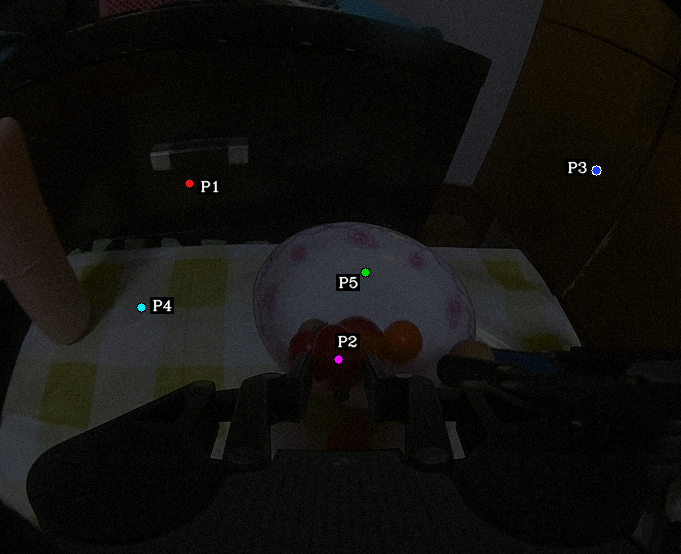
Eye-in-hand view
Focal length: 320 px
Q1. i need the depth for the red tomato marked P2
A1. 14.3 centimetres

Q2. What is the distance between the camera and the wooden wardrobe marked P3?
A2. 49.2 centimetres

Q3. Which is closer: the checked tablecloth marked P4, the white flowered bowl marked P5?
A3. The checked tablecloth

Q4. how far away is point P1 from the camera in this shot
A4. 28.1 centimetres

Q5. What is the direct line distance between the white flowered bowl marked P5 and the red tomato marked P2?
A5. 17.2 centimetres

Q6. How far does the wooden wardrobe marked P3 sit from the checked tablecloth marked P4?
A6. 82.9 centimetres

